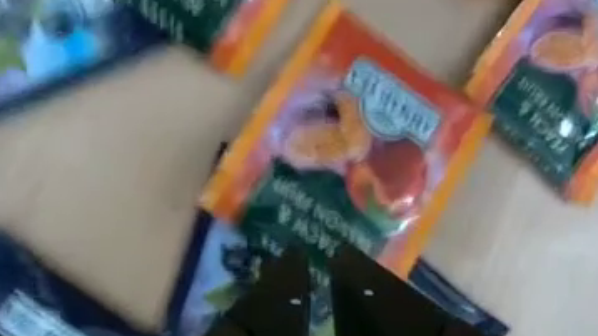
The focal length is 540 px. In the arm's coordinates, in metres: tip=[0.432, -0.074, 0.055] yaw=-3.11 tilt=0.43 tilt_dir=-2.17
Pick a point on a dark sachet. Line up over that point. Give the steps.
Dark sachet: pixel (213, 263)
Spot straight below the gripper: (244, 242)
Gap right in the picture ≈ -0.008 m
Gap up in the picture ≈ -0.006 m
Picture right, in the arm's axes = (cos(yaw), sin(yaw)) = (cos(-3.11), sin(-3.11)) = (-1.000, -0.032)
Picture up, in the arm's axes = (-sin(yaw), cos(yaw)) = (0.032, -1.000)
Move = gap right * picture right + gap up * picture up = -0.008 * (-1.000, -0.032) + (-0.006) * (0.032, -1.000) = (0.008, 0.006) m
Target = tip + move = (0.432, -0.074) + (0.008, 0.006) = (0.440, -0.068) m
Length of the move = sqrt(0.008^2 + 0.006^2) = 0.010 m
Lined up before the move (within 0.02 m)? 0.010 < 0.02, so yes
